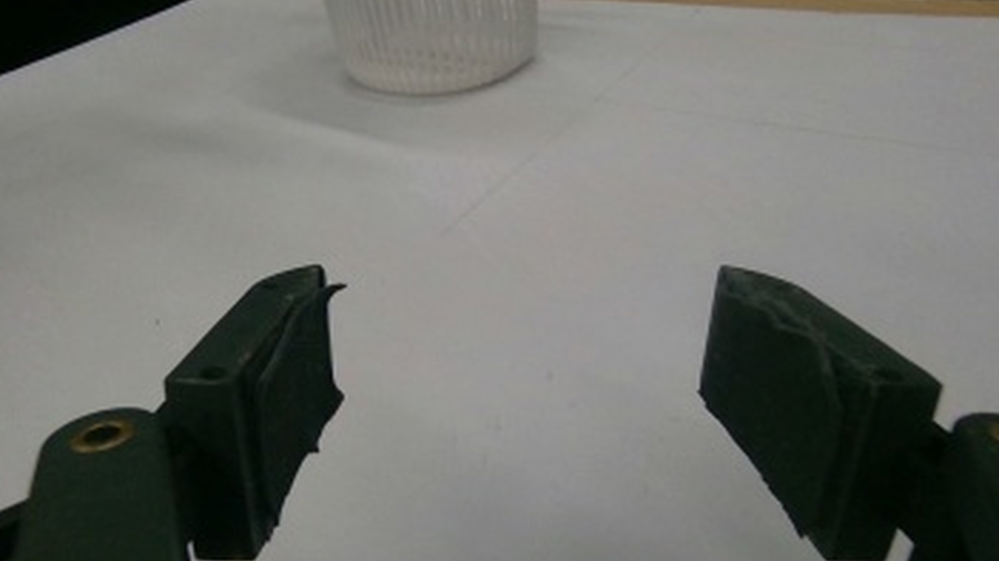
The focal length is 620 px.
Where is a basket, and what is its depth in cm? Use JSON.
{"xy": [436, 18], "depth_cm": 32.1}
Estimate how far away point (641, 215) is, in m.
0.236
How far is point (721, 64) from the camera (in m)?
0.328
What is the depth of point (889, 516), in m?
0.072
